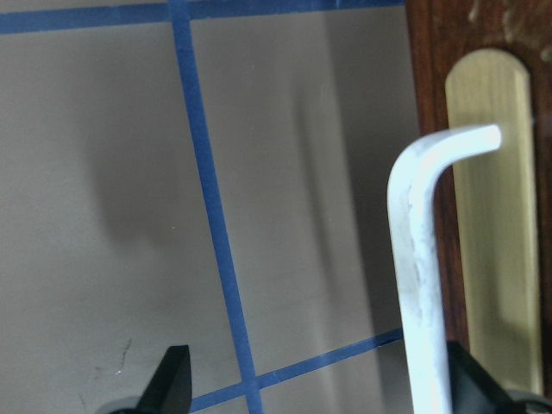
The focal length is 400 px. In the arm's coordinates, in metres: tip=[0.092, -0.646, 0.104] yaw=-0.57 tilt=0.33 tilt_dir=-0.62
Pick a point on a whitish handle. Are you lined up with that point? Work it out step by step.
Whitish handle: pixel (420, 164)
Going straight down, the gripper lands at: (245, 277)
Error right in the picture ≈ 0.024 m
Error up in the picture ≈ 0.075 m
Picture right, in the arm's axes = (cos(yaw), sin(yaw)) = (cos(-0.57), sin(-0.57)) = (0.842, -0.540)
Picture up, in the arm's axes = (-sin(yaw), cos(yaw)) = (0.540, 0.842)
Move = error right × picture right + error up × picture up = 0.024 × (0.842, -0.540) + 0.075 × (0.540, 0.842) = (0.061, 0.050) m
Target = tip + move = (0.092, -0.646) + (0.061, 0.050) = (0.153, -0.596) m
Distance to move = √(0.061² + 0.050²) = 0.079 m
Lined up (within 0.02 m)? 0.079 ≥ 0.02, so no
